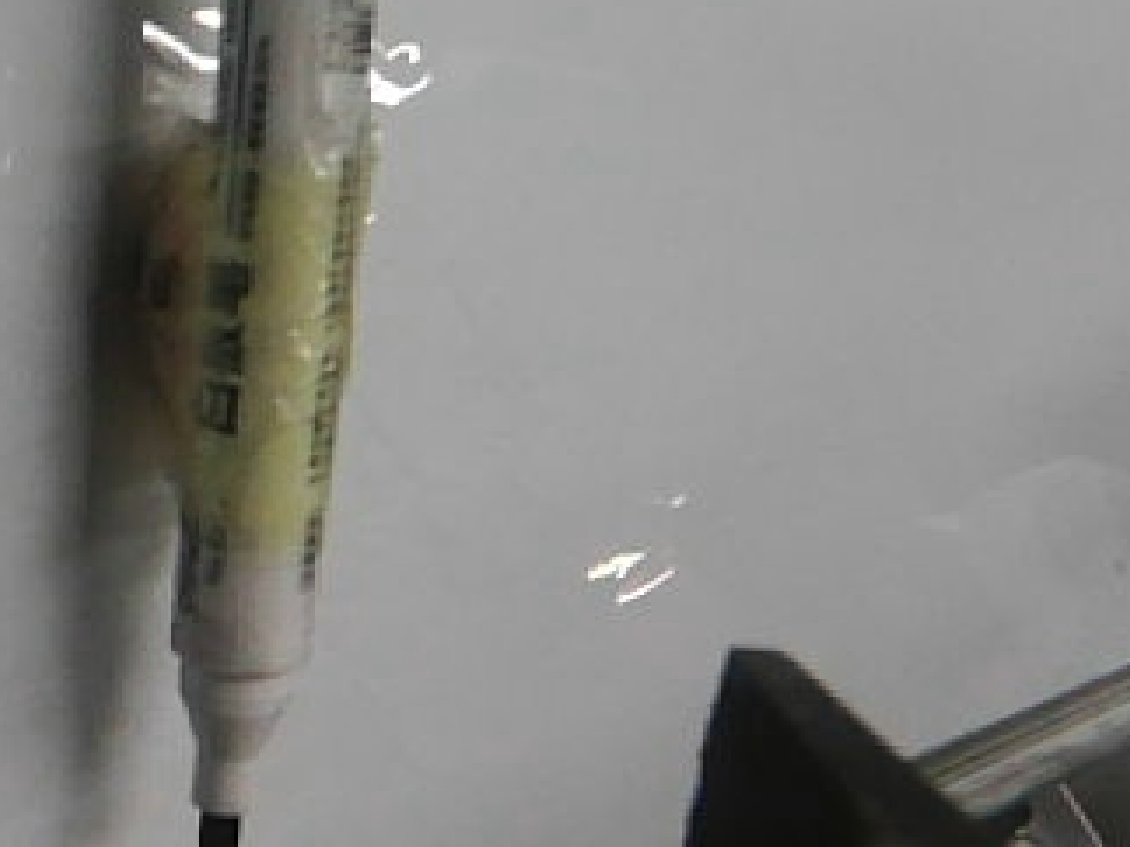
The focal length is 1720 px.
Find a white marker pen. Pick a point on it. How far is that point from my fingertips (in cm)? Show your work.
Where the fingertips would meet: at (311, 763), depth ≈ 11.6 cm
White marker pen: at (288, 183), depth ≈ 16.6 cm
Ahead = object depth - fingertip depth = 16.6 - 11.6 = 5.0 cm
Right of the fingertips ≈ -0.2 cm
Down from the fingertips ≈ -4.2 cm
Straight-line distance = sqrt(ahead^2 + right^2 + down^2) = sqrt(5.0^2 + (-0.2)^2 + (-4.2)^2) = 6.5 cm
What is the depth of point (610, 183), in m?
0.225
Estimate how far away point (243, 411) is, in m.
0.171
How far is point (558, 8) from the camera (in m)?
0.212
